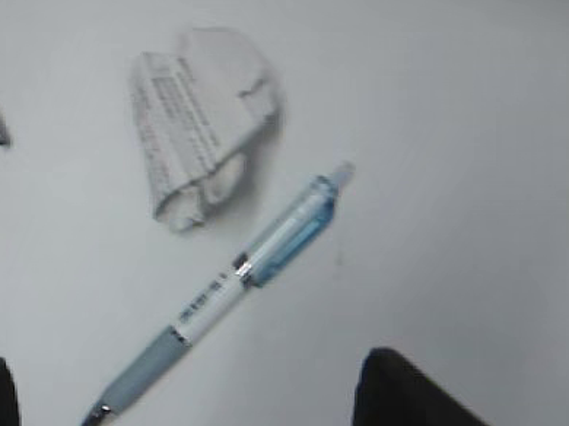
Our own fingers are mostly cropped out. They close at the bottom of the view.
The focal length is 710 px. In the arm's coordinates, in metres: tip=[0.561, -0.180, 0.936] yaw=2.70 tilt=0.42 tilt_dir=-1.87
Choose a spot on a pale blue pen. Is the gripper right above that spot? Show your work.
Pale blue pen: pixel (307, 216)
Where the gripper would land: (206, 325)
Offset right in the picture ≈ 0.037 m
Offset up in the picture ≈ 0.041 m
Picture right, in the arm's axes = (cos(yaw), sin(yaw)) = (cos(2.70), sin(2.70)) = (-0.904, 0.427)
Picture up, in the arm's axes = (-sin(yaw), cos(yaw)) = (-0.427, -0.904)
Move = offset right × picture right + offset up × picture up = 0.037 × (-0.904, 0.427) + 0.041 × (-0.427, -0.904) = (-0.051, -0.021) m
New position = tip + move = (0.561, -0.180) + (-0.051, -0.021) = (0.510, -0.201) m
Distance to move = √((-0.051)² + (-0.021)²) = 0.055 m
Lined up (within 0.02 m)? 0.055 ≥ 0.02, so no
